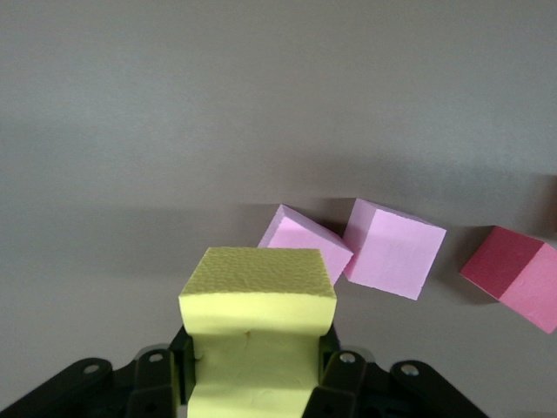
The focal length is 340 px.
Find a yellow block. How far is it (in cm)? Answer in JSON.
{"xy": [258, 305], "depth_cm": 12.7}
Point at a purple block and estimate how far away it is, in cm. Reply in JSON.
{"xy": [395, 246], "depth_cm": 26.6}
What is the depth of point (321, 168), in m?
0.311
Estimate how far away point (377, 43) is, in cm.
29.2
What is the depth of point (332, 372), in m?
0.108
